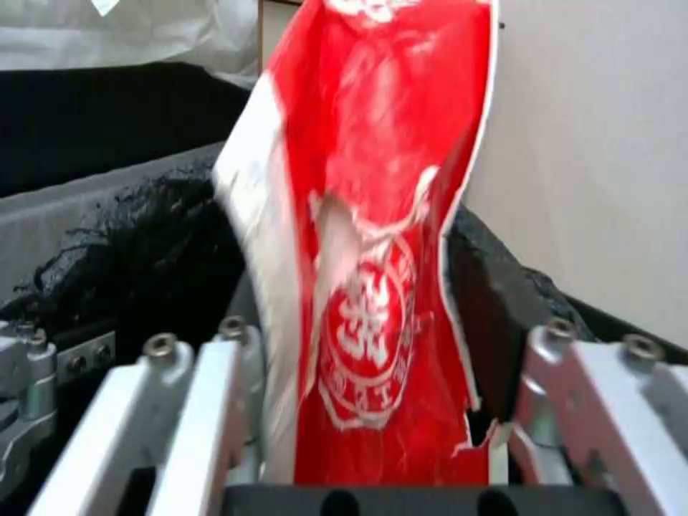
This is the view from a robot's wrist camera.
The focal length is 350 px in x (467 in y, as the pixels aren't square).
Question: Distance from camera: which is greater, point column 560, row 54 or point column 491, row 186?
Answer: Point column 491, row 186.

Question: Need depth of point column 676, row 307 from the camera.
Answer: 688 mm.

Question: Let me know the depth of point column 76, row 132.
Answer: 572 mm.

